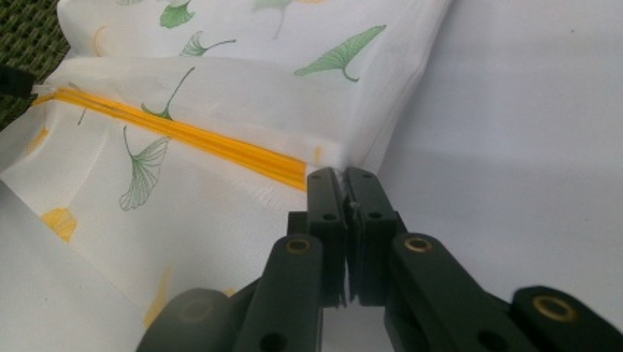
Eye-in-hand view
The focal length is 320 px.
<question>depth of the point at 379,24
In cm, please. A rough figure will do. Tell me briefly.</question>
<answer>Along the camera's viewing axis, the point at 379,24 is 19 centimeters out.</answer>
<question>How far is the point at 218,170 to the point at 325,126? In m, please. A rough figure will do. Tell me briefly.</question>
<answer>The straight-line distance between the point at 218,170 and the point at 325,126 is 0.07 meters.</answer>
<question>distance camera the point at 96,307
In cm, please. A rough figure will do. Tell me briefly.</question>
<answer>Measured from the camera, the point at 96,307 is 20 centimeters away.</answer>
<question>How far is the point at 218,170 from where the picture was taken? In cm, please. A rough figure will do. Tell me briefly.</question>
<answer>The distance from the camera to the point at 218,170 is 19 centimeters.</answer>
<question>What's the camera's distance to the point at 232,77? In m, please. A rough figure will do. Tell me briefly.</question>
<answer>The estimated depth of the point at 232,77 from the camera is 0.22 meters.</answer>
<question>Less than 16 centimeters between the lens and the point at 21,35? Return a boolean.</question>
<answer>False</answer>
